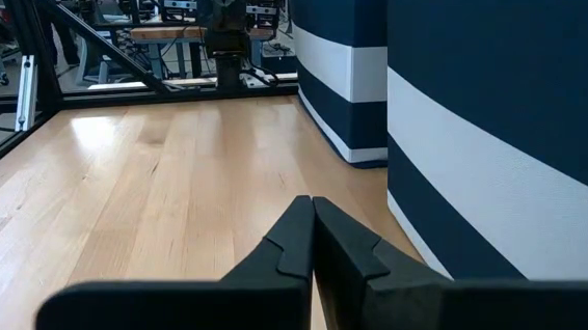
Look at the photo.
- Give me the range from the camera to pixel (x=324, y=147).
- 51.5cm
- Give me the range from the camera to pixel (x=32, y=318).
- 25.4cm
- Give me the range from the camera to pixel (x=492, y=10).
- 17.8cm
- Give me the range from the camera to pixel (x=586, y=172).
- 14.4cm
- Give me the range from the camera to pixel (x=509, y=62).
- 17.3cm
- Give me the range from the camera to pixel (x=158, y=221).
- 36.0cm
